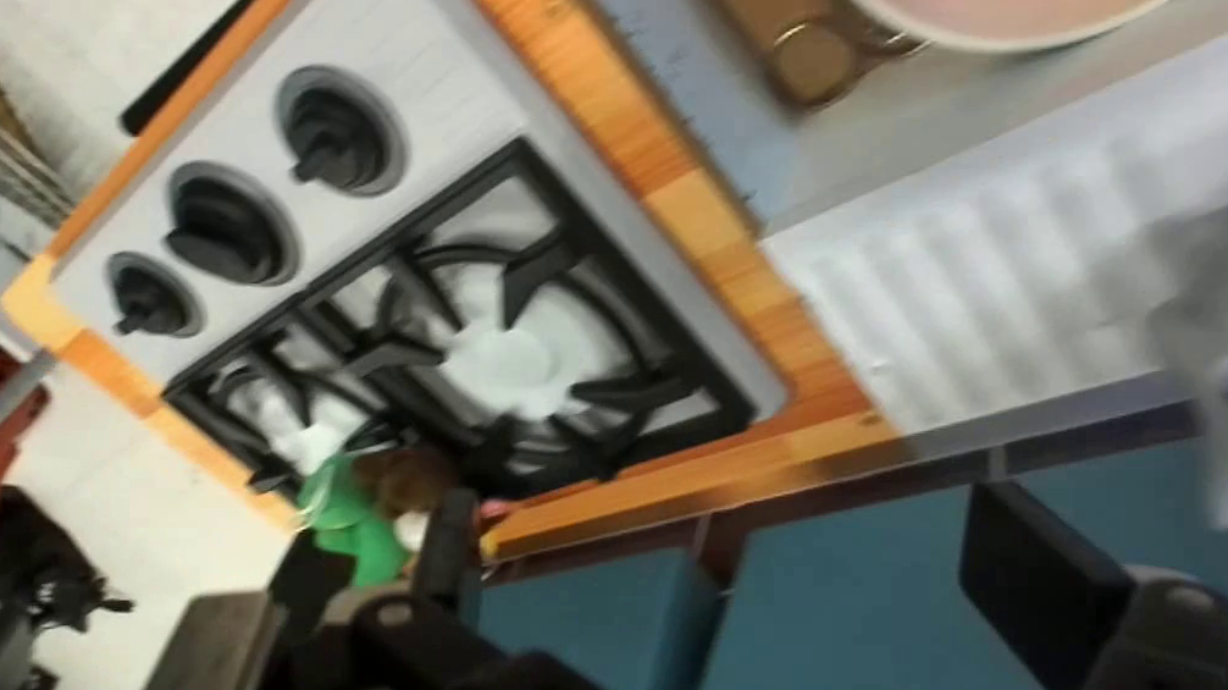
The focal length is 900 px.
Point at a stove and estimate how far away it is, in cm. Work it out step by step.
Position in the image: (375, 269)
Opposite edges: (214, 89), (544, 490)
Size in pixels = √((544 - 214)² + (490 - 89)²) = 519 px
True size ≈ 21.0 cm
Depth = focal length × true size / size in pixels = 900 × 21.0 / 519 = 36.4 cm
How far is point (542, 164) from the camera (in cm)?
29.3
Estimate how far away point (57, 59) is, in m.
1.098
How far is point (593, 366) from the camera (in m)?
0.346
